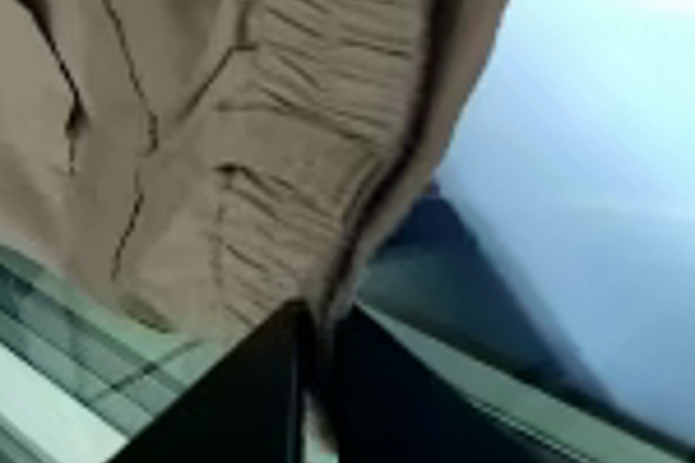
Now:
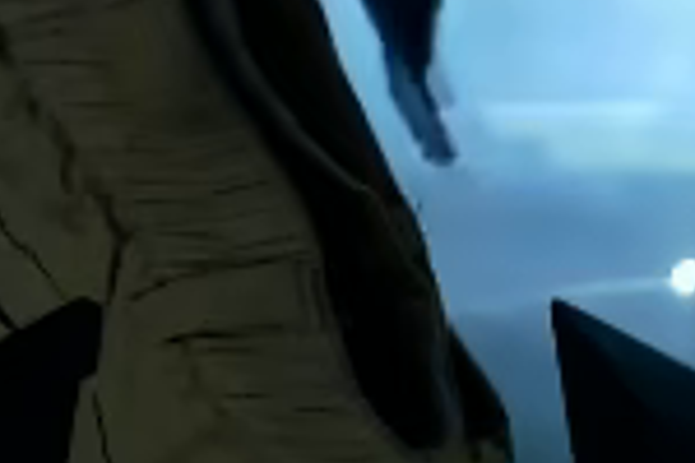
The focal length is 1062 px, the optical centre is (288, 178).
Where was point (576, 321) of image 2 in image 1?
on the gripper
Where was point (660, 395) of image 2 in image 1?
on the gripper
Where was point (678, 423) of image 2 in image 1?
on the gripper
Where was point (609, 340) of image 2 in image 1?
on the gripper
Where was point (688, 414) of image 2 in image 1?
on the gripper
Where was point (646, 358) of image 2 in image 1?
on the gripper
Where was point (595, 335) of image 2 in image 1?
on the gripper
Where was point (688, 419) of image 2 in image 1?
on the gripper
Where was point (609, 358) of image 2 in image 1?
on the gripper
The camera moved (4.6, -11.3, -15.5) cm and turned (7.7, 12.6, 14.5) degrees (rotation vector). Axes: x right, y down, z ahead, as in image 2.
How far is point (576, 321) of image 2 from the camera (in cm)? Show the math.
In image 1: it moves with the camera, so can't triangulate
Estimated depth ≈ 14.6 cm
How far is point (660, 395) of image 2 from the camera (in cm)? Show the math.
In image 1: it moves with the camera, so can't triangulate
Estimated depth ≈ 11.8 cm
